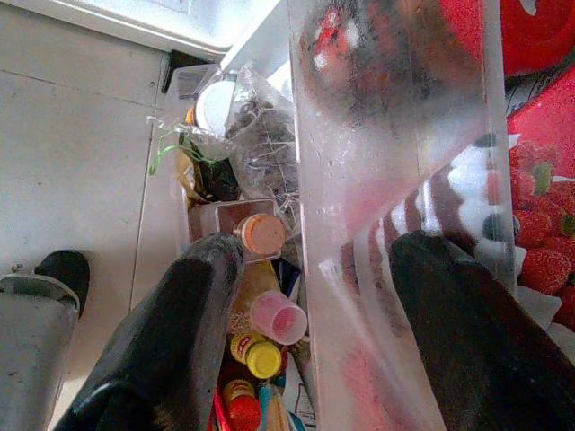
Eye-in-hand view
> At what distance from the camera does the door bin @ (x=395, y=179) appear (meters)?
0.117 metres
> How far away from the viewer does the spot at (x=425, y=257) sit (meters)?
0.086 metres
> Which object has the greater depth, the spot at (x=394, y=322) or the spot at (x=539, y=339)?
The spot at (x=394, y=322)
> the spot at (x=169, y=30) further than 0.3 metres from cam
Yes or no?
Yes
> What depth does the camera see the spot at (x=153, y=48) at (meters)?
0.584 metres
> Estimate the distance from the camera to the spot at (x=488, y=107). Give it in meters.
0.088 metres
